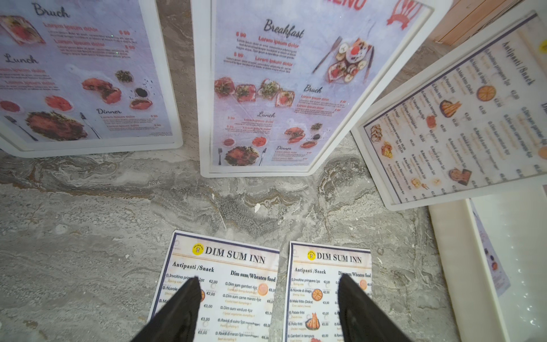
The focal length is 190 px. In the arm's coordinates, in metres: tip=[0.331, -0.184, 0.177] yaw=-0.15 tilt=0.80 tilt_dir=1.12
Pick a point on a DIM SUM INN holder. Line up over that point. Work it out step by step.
DIM SUM INN holder: pixel (204, 36)
Where the gripper would land: (231, 254)
Gap right in the picture ≈ -0.042 m
Gap up in the picture ≈ 0.133 m
Picture right, in the arm's axes = (cos(yaw), sin(yaw)) = (cos(-0.15), sin(-0.15)) = (0.989, -0.149)
Picture up, in the arm's axes = (-sin(yaw), cos(yaw)) = (0.149, 0.989)
Move = gap right * picture right + gap up * picture up = -0.042 * (0.989, -0.149) + 0.133 * (0.149, 0.989) = (-0.022, 0.138) m
New position = tip + move = (0.331, -0.184) + (-0.022, 0.138) = (0.309, -0.046) m
Length of the move = sqrt((-0.022)^2 + 0.138^2) = 0.140 m
Lined up before the move (within 0.02 m)? 0.140 >= 0.02, so no
